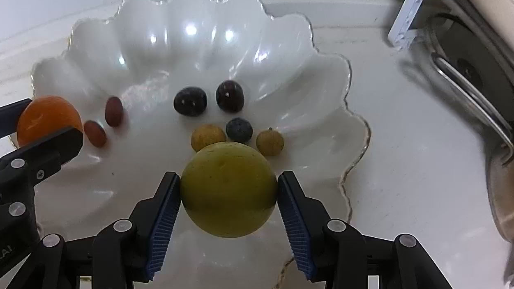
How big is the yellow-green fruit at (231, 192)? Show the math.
True size ≈ 4.5 cm
Opposite edges: (194, 155), (263, 224)
Size in pixels = √((263 − 194)² + (224 − 155)²) = 98 px
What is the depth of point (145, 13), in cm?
24.7
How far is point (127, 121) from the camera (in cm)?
23.1
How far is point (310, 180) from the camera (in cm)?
16.8
